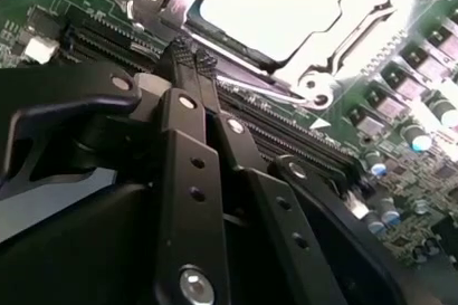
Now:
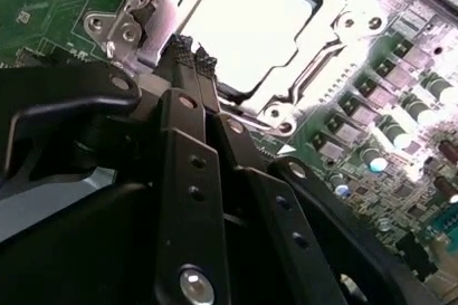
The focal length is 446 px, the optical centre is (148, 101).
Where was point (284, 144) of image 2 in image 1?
[317, 118]
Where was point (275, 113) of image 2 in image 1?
[311, 84]
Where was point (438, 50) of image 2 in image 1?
out of view
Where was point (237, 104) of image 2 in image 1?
[269, 73]
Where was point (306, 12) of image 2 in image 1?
out of view
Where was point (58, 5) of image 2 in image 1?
out of view
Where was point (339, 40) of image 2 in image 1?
[389, 3]
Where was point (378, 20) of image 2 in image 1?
out of view
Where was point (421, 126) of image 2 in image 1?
out of view
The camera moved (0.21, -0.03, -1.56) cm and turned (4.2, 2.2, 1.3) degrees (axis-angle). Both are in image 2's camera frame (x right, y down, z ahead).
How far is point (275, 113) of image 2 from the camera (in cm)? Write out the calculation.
Same point in image 1: (311, 84)
Lens distortion: small
With the camera's turn undone = (311, 84) rotated by (-4.2, -2.2, -1.3) degrees = (292, 113)
Disparity in x = 292 - 275 = 17 px
Pixels from centre = 292 - 148 = 144 px
Depth = (focal length * move right - pixels from centre * move ahead) / disparity = (446 * 0.21 - 144 * (-1.56)) / 17 = (93.66 - (-224.64)) / 17 = 318.3 / 17 = 18.7 cm
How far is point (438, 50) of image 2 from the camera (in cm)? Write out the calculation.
Same point in image 1: out of view, so can't triangulate
Depth by eye ≈ 17.9 cm
